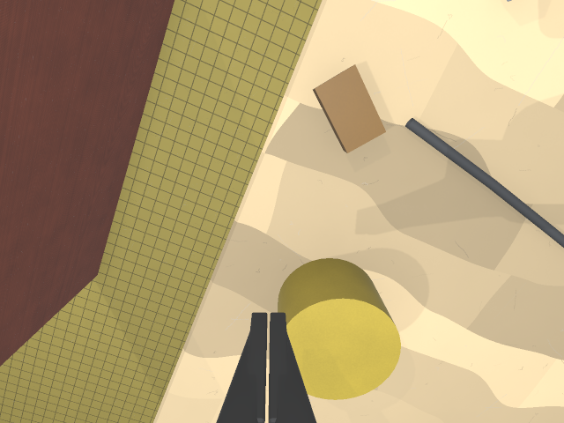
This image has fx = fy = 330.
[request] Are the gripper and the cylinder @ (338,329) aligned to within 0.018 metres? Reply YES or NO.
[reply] NO
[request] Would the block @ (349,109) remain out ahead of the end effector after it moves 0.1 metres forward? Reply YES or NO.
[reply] NO
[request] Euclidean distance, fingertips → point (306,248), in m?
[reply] 0.075
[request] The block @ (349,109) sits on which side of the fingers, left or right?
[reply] right
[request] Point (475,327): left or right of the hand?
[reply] right
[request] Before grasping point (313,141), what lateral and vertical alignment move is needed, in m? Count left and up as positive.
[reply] -0.022, 0.058
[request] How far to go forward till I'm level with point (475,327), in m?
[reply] 0.072
